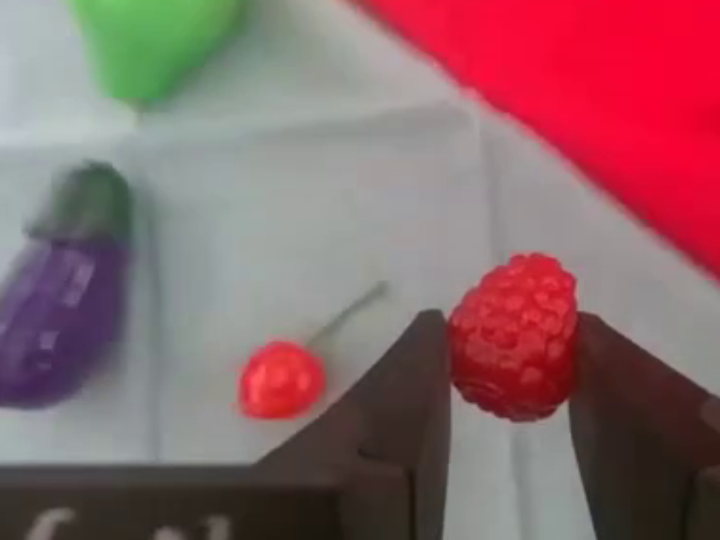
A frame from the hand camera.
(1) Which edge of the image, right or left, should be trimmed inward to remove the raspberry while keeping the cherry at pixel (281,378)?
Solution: Right.
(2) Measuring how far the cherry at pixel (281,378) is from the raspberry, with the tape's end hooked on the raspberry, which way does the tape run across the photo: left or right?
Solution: Left.
